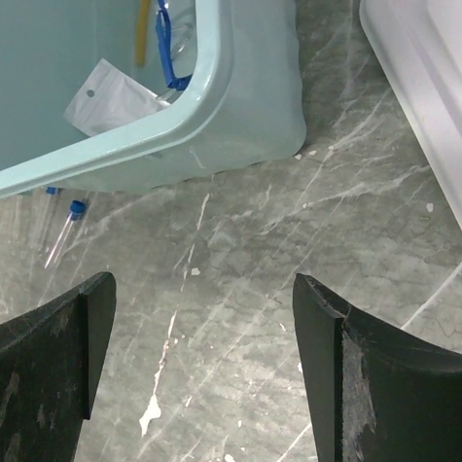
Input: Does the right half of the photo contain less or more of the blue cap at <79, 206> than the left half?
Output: Less
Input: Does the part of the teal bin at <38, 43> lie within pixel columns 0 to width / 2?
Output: Yes
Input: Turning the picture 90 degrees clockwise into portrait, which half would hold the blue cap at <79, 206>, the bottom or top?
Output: Top
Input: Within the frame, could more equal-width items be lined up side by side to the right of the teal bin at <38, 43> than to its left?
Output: Yes
